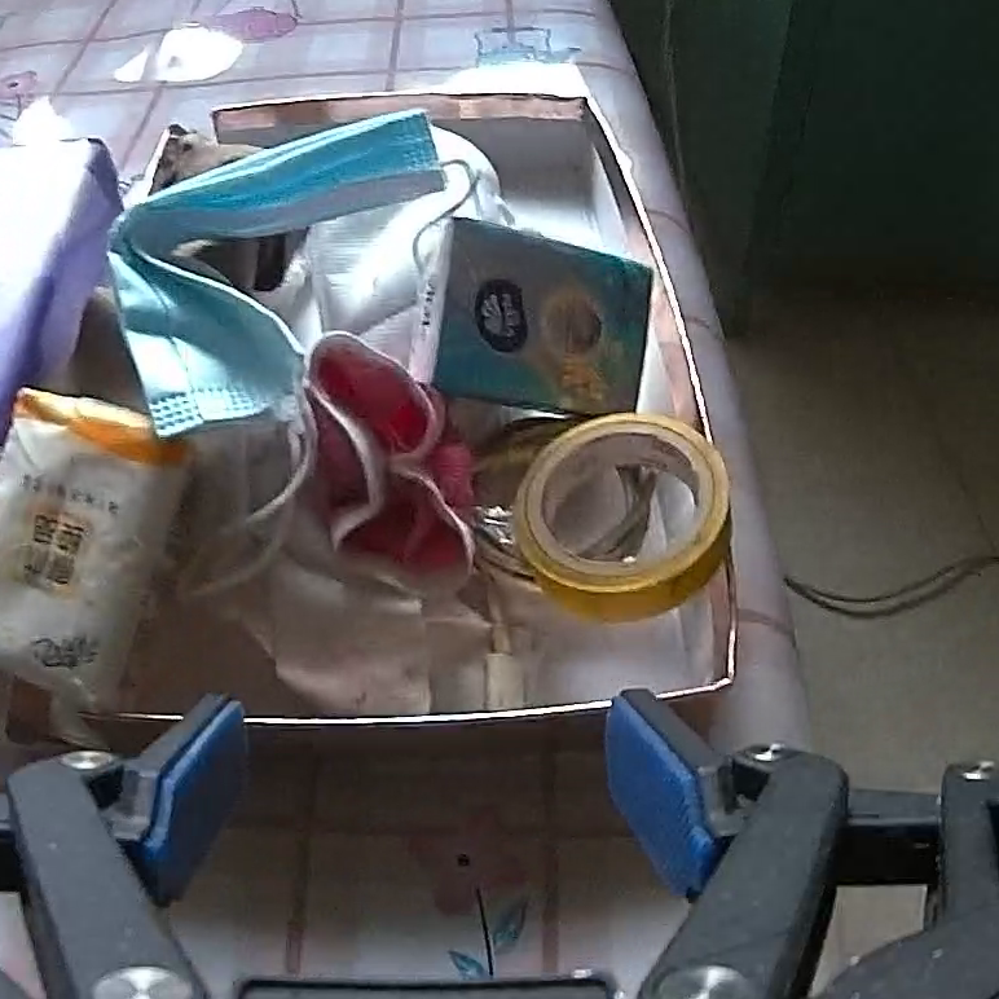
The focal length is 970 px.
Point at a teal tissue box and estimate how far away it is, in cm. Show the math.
Location: (540, 331)
Opposite edges: (532, 411), (556, 240)
Span in the image = sqrt((556 - 532)^2 + (411 - 240)^2) = 173 px
Real span ≈ 5.4 cm
Depth = focal length * real span / span in the image = 970 * 5.4 / 173 = 30.3 cm
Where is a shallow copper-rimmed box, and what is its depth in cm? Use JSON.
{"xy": [682, 378], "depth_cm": 30.0}
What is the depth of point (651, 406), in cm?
30.7
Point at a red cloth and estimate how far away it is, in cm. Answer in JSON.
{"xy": [378, 453], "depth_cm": 23.9}
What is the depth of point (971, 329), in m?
0.970
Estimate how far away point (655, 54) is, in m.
1.056
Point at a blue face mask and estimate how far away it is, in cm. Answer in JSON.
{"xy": [199, 337], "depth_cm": 25.2}
